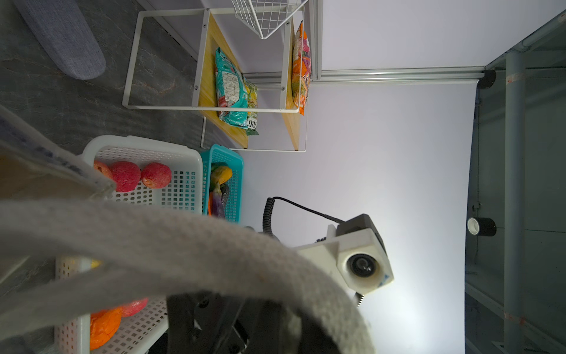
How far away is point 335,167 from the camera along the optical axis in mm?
757

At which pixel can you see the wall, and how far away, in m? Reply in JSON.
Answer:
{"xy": [413, 183], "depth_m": 0.715}

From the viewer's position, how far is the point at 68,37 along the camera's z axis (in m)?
0.286

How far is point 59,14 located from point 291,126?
38.5 centimetres

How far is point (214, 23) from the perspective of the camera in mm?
426

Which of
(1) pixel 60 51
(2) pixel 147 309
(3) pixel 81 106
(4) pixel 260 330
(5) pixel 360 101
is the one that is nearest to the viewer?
(4) pixel 260 330

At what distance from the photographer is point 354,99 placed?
2.444 ft

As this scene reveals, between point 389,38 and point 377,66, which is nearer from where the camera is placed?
point 389,38

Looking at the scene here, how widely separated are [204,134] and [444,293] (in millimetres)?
996

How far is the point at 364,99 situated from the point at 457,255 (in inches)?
24.01

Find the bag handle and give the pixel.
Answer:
(183, 242)

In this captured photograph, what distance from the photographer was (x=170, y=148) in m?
0.396

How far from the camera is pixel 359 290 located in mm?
145

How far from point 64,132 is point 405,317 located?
3.407ft

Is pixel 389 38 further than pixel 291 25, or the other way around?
pixel 389 38

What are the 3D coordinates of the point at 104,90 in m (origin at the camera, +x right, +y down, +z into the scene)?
(-0.337, -0.145, 0.367)

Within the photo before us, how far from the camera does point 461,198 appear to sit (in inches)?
27.20

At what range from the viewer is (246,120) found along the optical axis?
0.543 meters

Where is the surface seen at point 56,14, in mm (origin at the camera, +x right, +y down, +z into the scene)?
(-317, -205, 273)
